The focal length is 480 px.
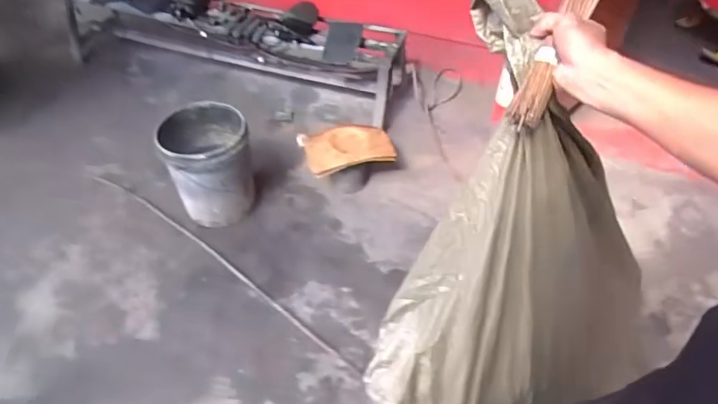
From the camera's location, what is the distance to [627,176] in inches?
75.57

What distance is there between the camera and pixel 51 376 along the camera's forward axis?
134.4 centimetres

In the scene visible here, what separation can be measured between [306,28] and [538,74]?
1.53 meters

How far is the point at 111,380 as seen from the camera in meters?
1.35

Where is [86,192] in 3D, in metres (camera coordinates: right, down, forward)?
(-1.024, -0.036, 1.797)

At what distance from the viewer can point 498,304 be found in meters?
0.84

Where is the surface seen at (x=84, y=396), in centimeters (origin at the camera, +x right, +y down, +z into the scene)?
(-75.6, 53.4, 132.5)

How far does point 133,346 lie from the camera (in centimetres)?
142.8

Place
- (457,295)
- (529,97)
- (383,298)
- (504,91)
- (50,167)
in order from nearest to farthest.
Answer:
(529,97) → (457,295) → (383,298) → (50,167) → (504,91)

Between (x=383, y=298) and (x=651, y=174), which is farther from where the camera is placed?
(x=651, y=174)

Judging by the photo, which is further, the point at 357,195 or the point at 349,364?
the point at 357,195

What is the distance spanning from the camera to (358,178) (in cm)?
185.0

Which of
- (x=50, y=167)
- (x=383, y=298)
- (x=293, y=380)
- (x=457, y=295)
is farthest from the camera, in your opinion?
(x=50, y=167)

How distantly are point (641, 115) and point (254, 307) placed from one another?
1.26 meters

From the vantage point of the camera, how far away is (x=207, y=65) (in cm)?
230.1

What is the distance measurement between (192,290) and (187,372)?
10.56 inches

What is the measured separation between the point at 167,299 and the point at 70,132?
109.6 centimetres

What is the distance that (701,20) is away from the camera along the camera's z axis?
2.23 metres

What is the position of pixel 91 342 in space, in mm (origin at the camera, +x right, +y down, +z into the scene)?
(-796, 417, 1432)

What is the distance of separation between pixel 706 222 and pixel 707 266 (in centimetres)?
17.0

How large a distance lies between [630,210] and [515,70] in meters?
1.41

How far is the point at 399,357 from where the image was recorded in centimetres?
98.4

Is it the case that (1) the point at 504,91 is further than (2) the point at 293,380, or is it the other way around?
(1) the point at 504,91
